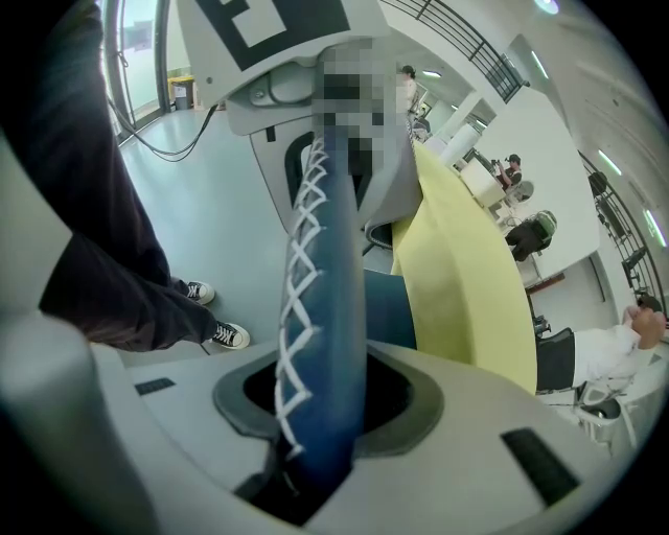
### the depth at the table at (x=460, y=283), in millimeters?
226 millimetres

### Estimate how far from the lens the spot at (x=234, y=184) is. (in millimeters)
1066 millimetres

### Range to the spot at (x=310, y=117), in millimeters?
92 millimetres

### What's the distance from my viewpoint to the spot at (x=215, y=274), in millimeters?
745 millimetres

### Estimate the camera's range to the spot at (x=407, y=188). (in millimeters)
406 millimetres

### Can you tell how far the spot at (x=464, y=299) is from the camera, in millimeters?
215 millimetres

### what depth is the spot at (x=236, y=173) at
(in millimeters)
1122 millimetres

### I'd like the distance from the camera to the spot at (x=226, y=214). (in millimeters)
920 millimetres

